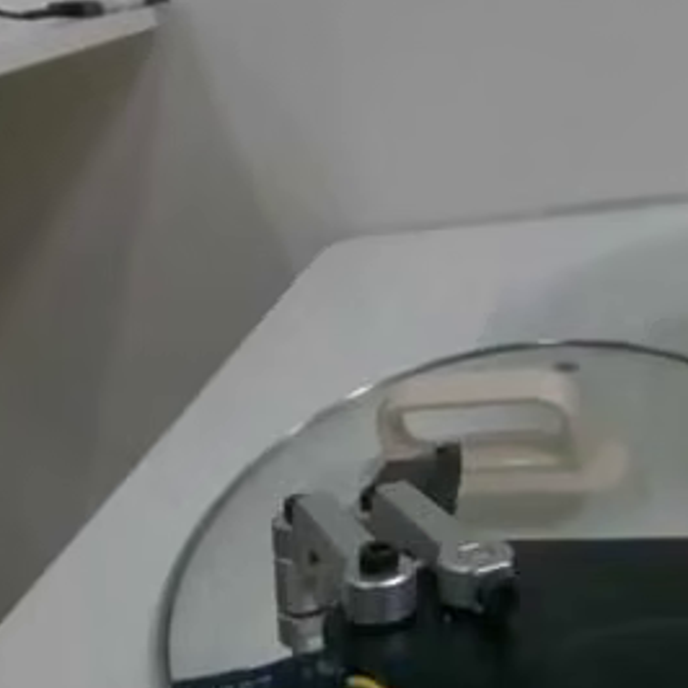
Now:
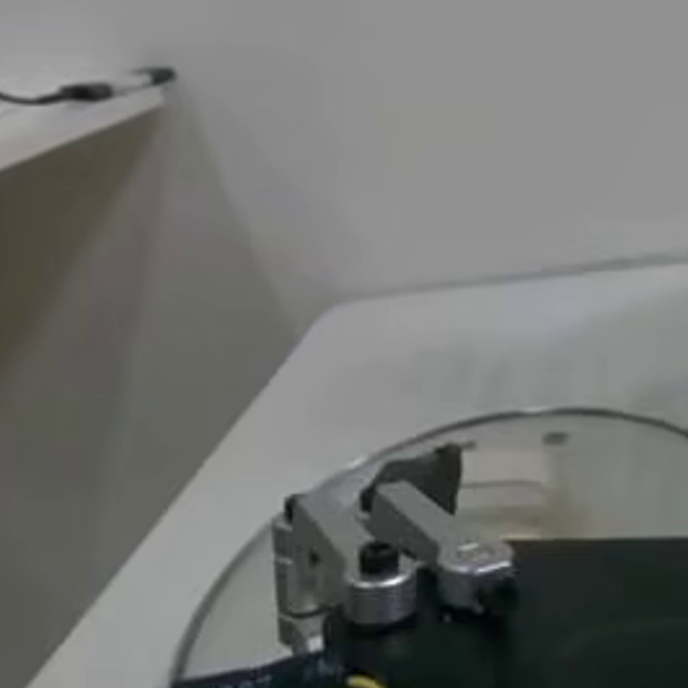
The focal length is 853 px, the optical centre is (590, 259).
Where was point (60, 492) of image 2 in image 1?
[53, 432]
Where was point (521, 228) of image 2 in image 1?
[529, 164]
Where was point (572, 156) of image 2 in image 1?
[584, 88]
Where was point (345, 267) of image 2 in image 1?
[346, 202]
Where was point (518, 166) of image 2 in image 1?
[527, 98]
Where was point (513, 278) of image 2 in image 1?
[520, 215]
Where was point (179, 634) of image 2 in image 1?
[171, 560]
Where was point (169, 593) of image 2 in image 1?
[161, 519]
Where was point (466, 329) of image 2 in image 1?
[472, 264]
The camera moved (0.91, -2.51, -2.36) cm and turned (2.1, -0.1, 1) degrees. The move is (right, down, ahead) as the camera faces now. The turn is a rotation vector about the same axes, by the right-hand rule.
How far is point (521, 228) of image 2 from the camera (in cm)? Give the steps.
In image 1: (529, 164)
Lens distortion: small
Without the rotation = (529, 164) rotated by (-2.1, 0.1, -1) degrees = (529, 197)
Shift in y = 197 - 228 = -31 px
Pixels from centre = 197 - 259 = -62 px
Depth = (focal length * move down - pixels from centre * move ahead) / shift = (853 * (-2.51) - (-62) * (-2.36)) / (-31) = (-2141.03 - 146.32) / (-31) = -2287.35 / (-31) = 73.8 cm
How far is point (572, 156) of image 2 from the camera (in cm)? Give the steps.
In image 1: (584, 88)
Lens distortion: small
Without the rotation = (584, 88) rotated by (-2.1, 0.1, -1) degrees = (583, 120)
Shift in y = 120 - 156 = -36 px
Pixels from centre = 120 - 259 = -139 px
Depth = (focal length * move down - pixels from centre * move ahead) / shift = (853 * (-2.51) - (-139) * (-2.36)) / (-36) = (-2141.03 - 328.04) / (-36) = -2469.07 / (-36) = 68.6 cm
